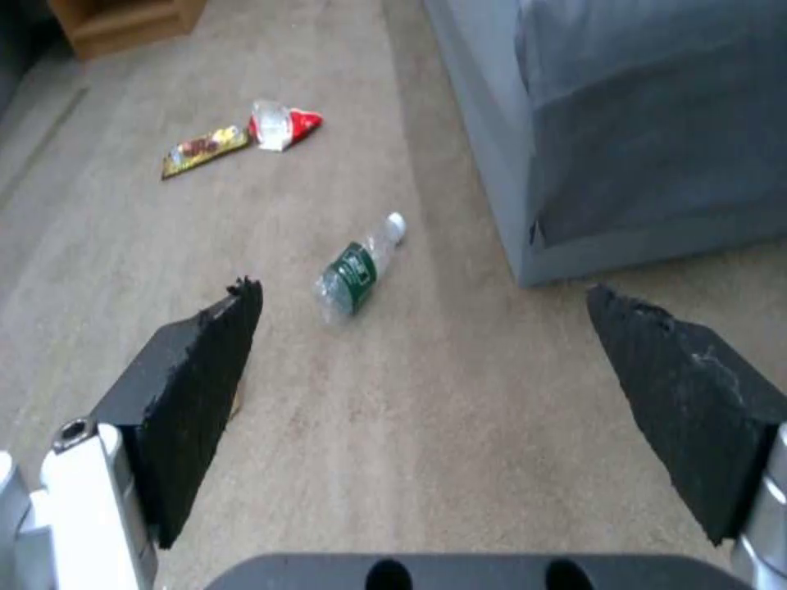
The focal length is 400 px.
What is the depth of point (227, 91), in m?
1.086
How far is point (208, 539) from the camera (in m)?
0.452
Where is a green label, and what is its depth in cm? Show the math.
Position in the image: (357, 269)
Endpoints: (344, 281), (375, 267)
Apparent size = √((375 − 344)² + (281 − 267)²) = 34 px
Actual size ≈ 4.9 cm
Depth = focal length × actual size / apparent size = 400 × 4.9 / 34 = 57.6 cm
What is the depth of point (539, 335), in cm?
53.0
